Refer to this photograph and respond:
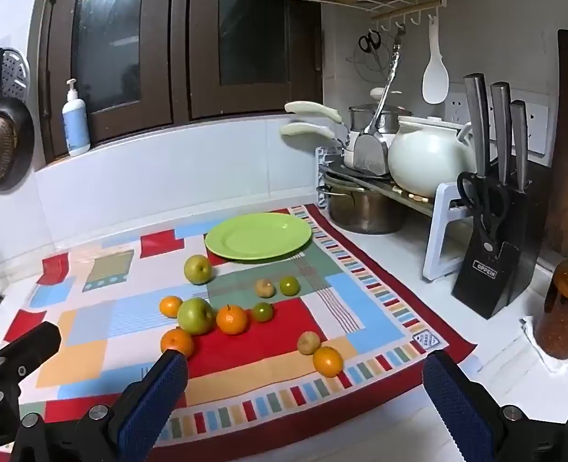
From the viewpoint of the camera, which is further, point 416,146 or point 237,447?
point 416,146

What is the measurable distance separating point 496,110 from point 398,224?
399mm

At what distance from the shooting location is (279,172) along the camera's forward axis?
0.716 m

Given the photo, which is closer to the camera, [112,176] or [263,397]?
[263,397]

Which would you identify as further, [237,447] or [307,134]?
[307,134]

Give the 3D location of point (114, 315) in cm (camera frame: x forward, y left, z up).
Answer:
(39.3, 28.1, -12.8)

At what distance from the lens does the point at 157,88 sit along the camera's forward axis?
1.937 feet

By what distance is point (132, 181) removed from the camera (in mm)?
593

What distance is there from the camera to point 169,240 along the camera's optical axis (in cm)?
62.4

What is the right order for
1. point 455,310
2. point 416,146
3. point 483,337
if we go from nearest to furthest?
1. point 483,337
2. point 455,310
3. point 416,146

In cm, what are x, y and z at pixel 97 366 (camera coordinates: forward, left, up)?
(29.2, 25.7, -17.0)

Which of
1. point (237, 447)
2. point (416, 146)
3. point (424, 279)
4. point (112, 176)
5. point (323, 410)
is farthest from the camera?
point (112, 176)

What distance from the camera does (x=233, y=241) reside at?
0.598 metres

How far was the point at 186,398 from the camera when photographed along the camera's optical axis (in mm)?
258

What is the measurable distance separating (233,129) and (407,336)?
559 mm

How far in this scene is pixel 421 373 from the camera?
0.873 ft

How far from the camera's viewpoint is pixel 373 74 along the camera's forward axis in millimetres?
603

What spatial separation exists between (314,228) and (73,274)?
578mm

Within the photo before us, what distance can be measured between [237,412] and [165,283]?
29.6cm

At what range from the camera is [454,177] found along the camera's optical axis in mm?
376

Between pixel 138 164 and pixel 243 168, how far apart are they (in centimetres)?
25.5

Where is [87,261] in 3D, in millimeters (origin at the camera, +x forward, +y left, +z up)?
(565, 476, -57)

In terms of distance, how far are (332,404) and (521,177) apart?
0.335 metres
